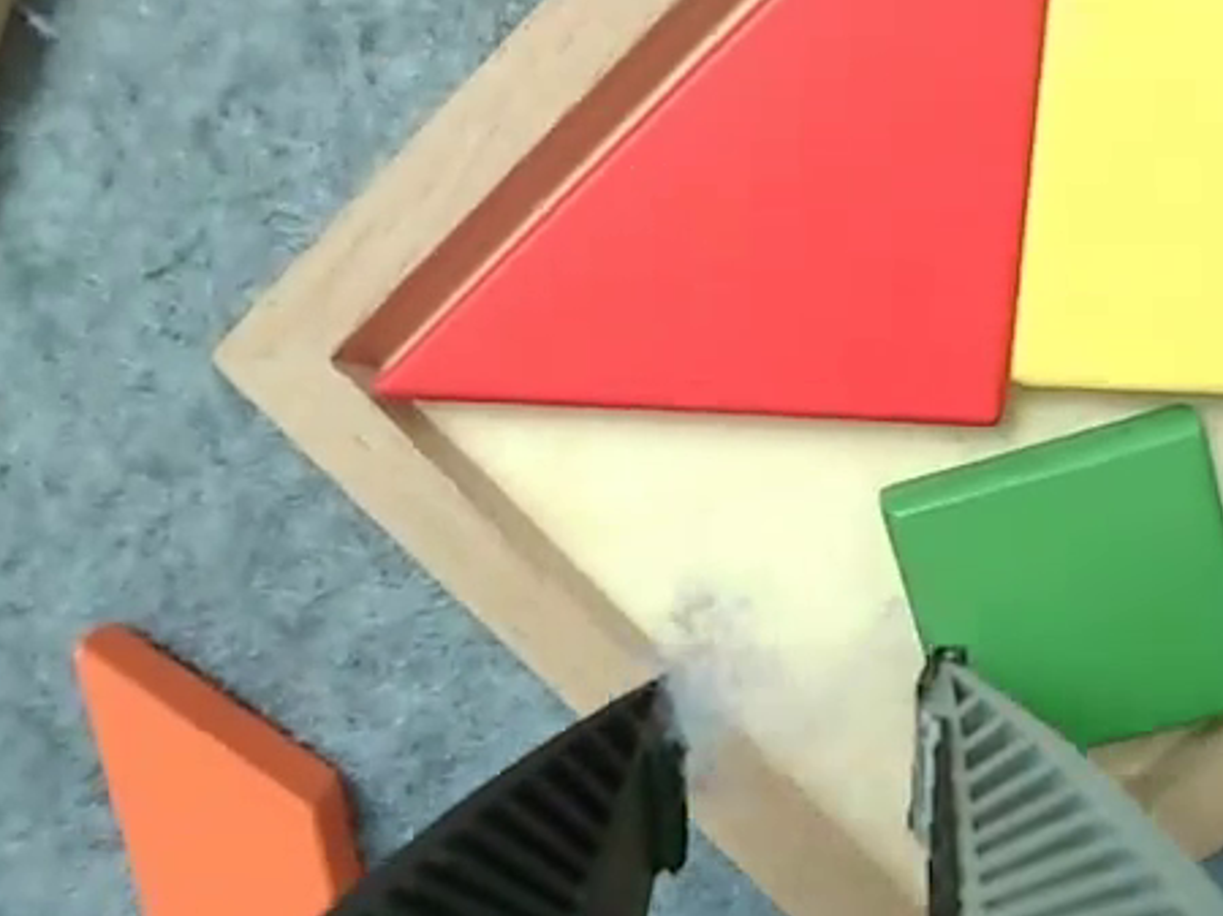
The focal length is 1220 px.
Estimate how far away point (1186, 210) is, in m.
0.123
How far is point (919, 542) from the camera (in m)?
0.135
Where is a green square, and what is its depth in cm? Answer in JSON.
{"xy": [1072, 555], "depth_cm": 13.4}
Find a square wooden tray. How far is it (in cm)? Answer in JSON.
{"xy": [582, 528], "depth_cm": 14.4}
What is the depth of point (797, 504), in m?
0.141
